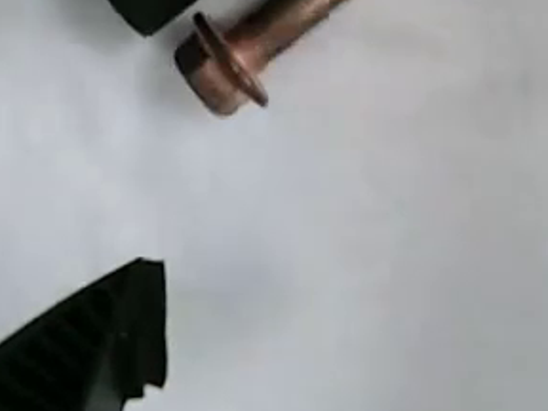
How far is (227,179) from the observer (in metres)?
0.184

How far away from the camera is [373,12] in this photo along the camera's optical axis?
0.564ft

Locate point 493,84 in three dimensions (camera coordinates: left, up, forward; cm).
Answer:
(-4.5, 2.5, 18.0)

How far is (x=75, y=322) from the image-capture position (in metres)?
0.117

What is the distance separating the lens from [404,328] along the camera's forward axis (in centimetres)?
20.2

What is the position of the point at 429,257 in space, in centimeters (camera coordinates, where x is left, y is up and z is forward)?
(-3.4, -1.2, 19.5)

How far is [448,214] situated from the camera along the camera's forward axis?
0.191 m

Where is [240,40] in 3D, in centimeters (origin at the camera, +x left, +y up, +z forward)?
(0.6, 3.1, 16.2)

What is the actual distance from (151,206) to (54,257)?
0.025 m

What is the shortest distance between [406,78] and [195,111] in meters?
0.044

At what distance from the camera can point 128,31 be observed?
170 millimetres

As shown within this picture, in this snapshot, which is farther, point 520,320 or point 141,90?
point 520,320

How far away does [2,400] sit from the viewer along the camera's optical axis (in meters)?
0.101

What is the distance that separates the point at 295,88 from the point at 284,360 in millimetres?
66

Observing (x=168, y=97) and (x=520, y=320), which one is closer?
(x=168, y=97)

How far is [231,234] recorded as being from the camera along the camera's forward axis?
0.622ft

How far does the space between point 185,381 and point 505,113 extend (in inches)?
3.73

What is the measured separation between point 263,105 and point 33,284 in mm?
69

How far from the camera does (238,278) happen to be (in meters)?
0.194

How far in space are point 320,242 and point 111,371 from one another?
0.281 ft
